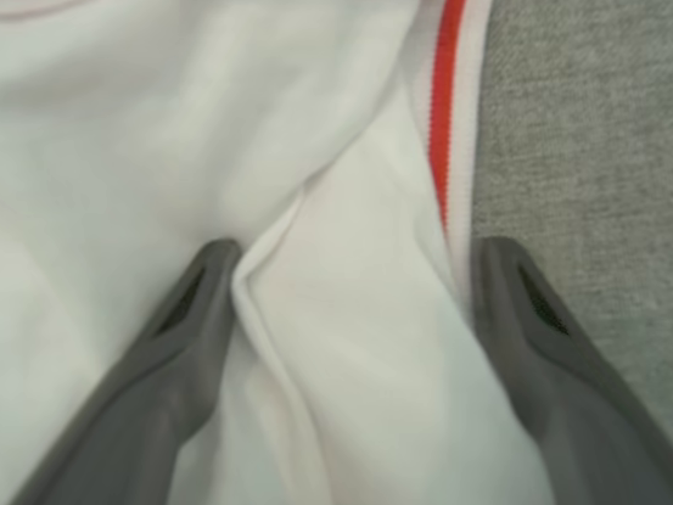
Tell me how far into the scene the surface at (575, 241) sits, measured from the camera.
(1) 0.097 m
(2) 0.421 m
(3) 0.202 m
(1)
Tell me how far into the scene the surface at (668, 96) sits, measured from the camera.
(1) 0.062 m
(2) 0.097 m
(2)
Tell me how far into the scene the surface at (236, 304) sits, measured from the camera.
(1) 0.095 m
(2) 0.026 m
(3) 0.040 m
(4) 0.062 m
(1)
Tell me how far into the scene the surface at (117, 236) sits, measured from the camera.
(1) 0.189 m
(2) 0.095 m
(2)
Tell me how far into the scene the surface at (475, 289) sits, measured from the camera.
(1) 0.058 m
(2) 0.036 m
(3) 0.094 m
(3)
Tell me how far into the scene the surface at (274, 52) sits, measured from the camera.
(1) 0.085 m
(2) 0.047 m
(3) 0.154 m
(1)
